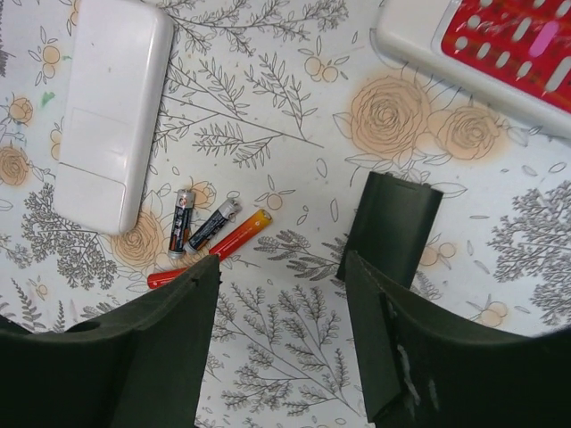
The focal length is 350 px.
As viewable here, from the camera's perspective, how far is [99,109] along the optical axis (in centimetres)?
19.9

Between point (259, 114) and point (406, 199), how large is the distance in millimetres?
93

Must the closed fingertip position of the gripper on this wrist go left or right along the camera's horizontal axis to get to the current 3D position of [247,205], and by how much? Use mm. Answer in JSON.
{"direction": "left", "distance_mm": 21}

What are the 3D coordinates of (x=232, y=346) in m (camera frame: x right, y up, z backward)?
(-0.034, -0.083, -0.225)

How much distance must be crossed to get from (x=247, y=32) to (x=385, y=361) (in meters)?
0.18

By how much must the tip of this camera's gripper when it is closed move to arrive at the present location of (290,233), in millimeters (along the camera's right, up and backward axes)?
(4, 10, -55)

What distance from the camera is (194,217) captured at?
8.53 inches

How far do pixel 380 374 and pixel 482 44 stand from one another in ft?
0.48

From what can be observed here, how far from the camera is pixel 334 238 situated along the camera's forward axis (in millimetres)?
199

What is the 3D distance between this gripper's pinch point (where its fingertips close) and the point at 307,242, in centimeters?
5.6

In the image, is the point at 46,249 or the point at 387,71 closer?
the point at 387,71

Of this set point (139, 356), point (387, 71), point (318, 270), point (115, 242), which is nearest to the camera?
point (139, 356)

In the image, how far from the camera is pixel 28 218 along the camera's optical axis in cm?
24.5

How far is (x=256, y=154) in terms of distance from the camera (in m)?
0.20

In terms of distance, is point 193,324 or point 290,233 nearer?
point 193,324

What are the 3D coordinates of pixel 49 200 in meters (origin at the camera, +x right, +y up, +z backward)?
(-0.163, 0.012, -0.239)

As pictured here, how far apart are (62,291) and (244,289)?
13.9cm

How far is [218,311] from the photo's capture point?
223 mm

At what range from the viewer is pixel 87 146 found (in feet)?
0.67

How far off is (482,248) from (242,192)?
5.31 inches

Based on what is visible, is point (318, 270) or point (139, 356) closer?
point (139, 356)

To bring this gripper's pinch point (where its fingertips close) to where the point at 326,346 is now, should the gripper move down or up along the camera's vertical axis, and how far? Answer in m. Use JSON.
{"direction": "down", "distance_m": 0.058}

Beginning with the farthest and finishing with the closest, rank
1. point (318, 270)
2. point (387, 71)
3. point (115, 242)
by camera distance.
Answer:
1. point (115, 242)
2. point (318, 270)
3. point (387, 71)

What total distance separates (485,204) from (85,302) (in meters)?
0.26

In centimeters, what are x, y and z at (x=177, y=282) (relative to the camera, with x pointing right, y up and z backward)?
(-3.4, -2.0, -10.9)

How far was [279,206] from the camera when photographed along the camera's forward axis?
203 mm

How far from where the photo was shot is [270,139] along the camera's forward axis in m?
0.20
